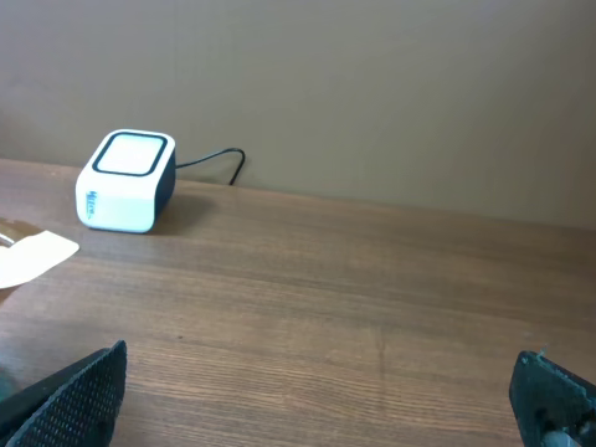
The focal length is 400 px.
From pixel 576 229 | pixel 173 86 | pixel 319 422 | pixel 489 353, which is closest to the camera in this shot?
pixel 319 422

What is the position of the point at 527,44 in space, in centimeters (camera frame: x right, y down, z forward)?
(30.6, -23.9, 51.8)

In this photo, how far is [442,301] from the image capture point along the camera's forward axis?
1.384ft

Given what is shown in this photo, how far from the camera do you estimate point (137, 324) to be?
0.353 m

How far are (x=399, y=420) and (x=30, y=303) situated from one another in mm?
327

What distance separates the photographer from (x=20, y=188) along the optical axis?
1.843ft

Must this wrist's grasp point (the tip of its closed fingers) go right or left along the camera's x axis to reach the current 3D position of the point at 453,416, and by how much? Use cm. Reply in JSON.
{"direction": "right", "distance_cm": 11.3}

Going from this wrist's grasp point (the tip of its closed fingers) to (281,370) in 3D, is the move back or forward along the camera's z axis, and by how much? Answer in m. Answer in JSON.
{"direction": "forward", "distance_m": 0.227}

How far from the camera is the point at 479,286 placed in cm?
45.2

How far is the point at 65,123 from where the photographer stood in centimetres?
61.9

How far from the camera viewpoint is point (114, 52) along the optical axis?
567 millimetres

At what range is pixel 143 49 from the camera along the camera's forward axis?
0.561 metres

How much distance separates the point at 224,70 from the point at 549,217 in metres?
0.551

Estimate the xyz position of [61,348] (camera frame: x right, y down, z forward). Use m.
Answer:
(-0.185, 0.098, 0.323)

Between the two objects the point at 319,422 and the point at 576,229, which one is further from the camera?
the point at 576,229

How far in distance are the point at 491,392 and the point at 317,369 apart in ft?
0.467

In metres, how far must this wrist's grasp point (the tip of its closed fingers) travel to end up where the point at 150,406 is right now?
0.237

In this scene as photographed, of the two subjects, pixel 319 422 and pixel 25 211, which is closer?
pixel 319 422

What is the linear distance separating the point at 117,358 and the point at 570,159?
0.676 meters

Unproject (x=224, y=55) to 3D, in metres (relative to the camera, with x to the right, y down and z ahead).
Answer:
(-0.101, -0.231, 0.556)

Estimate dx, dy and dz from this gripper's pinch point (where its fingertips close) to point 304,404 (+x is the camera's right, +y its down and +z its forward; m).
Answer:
(0.001, 0.099, 0.202)

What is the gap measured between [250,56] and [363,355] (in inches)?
16.52

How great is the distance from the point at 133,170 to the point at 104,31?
0.737ft

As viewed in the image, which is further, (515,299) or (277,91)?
(277,91)

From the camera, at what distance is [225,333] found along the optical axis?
13.89 inches

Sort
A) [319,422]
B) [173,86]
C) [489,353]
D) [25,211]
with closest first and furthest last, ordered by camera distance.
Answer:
[319,422], [489,353], [25,211], [173,86]

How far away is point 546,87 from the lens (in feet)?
1.769
